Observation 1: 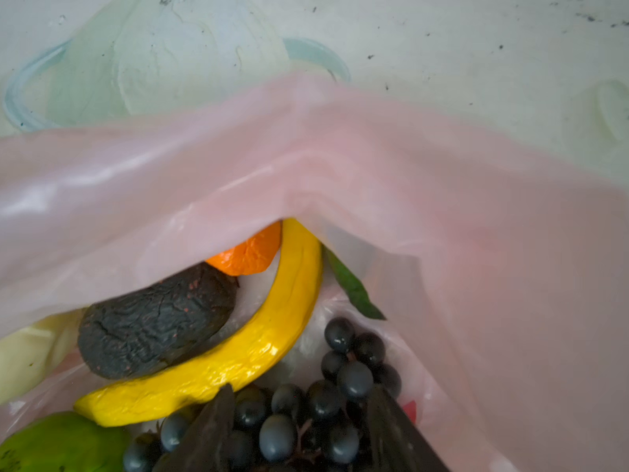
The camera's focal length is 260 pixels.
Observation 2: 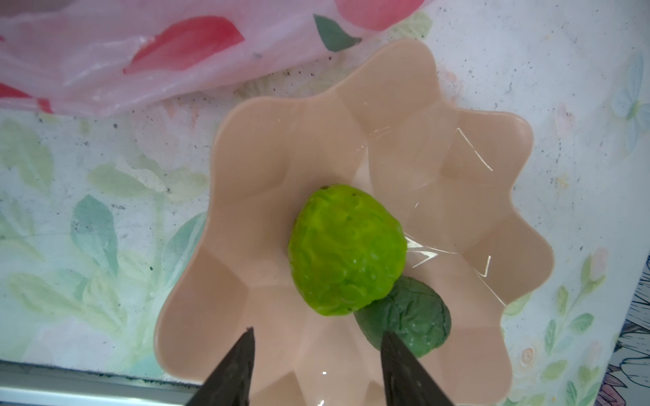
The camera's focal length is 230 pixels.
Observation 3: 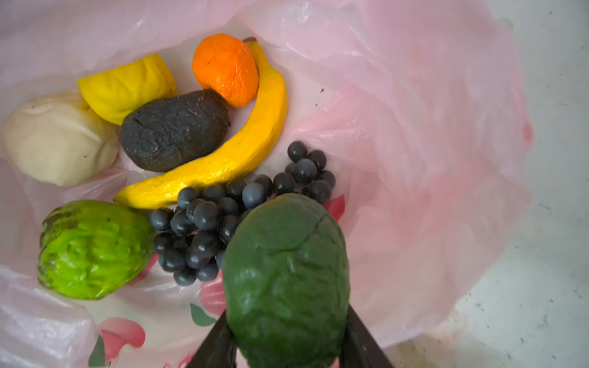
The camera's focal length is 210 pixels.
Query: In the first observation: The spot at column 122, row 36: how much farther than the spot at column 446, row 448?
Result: 5.6 cm
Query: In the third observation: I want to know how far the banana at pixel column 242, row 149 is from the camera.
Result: 17.1 cm
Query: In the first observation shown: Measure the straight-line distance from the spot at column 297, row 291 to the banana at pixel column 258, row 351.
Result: 3.7 cm
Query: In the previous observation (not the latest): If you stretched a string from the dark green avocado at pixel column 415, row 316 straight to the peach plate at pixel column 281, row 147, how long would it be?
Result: 13.0 cm
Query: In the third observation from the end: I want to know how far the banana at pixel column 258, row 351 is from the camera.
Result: 14.2 cm
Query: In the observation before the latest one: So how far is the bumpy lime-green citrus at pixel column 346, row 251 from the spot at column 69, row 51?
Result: 13.3 cm
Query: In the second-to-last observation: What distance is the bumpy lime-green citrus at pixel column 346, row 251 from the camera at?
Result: 12.3 cm
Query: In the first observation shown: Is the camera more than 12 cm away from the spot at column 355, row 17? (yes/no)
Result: yes
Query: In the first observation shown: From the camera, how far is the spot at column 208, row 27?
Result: 19.9 cm
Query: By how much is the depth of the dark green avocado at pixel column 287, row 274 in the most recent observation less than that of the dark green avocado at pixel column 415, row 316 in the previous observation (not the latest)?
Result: 7.9 cm
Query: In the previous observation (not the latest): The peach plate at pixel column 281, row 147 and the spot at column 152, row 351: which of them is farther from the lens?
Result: the spot at column 152, row 351
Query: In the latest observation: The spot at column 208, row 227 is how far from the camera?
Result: 13.5 cm
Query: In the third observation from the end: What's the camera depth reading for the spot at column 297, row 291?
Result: 14.7 cm
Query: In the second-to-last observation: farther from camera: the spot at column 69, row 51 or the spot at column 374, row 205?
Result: the spot at column 374, row 205
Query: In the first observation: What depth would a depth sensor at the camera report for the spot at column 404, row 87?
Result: 18.1 cm
